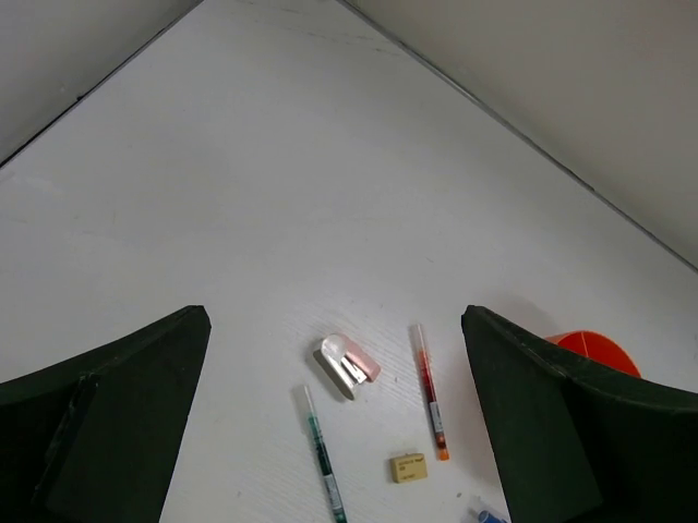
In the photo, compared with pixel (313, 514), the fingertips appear higher.
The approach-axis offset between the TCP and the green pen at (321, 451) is 32 mm.
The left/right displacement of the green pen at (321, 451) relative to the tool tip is 22 mm to the left.
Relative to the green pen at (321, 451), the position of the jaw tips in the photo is higher.
